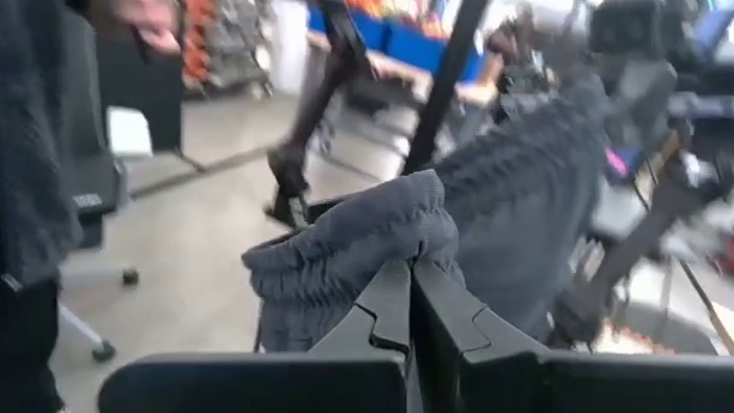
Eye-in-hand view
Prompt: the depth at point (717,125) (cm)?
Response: Close to 28.5 centimeters.

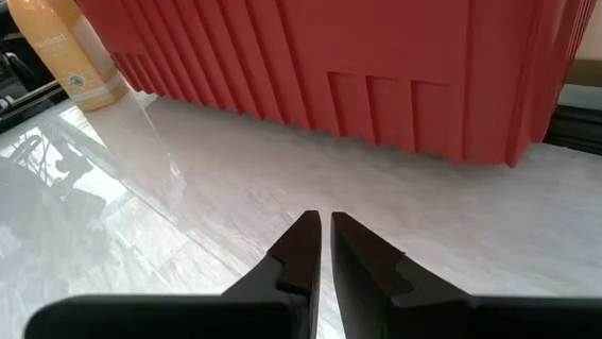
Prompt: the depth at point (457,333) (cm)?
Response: Close to 3.7 centimeters.

